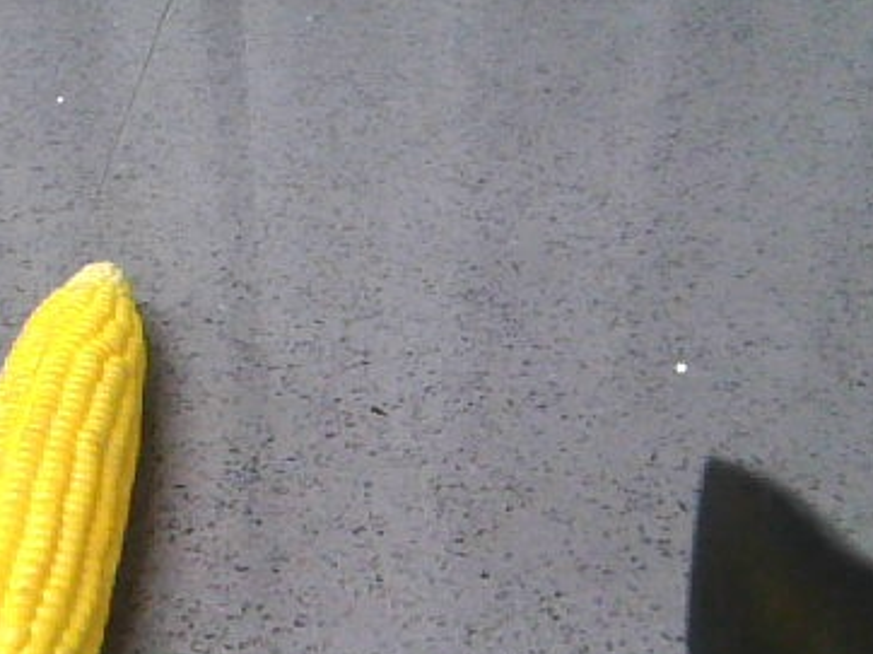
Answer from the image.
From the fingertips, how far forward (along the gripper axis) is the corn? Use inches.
6.2
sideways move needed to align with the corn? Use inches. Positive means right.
-2.9
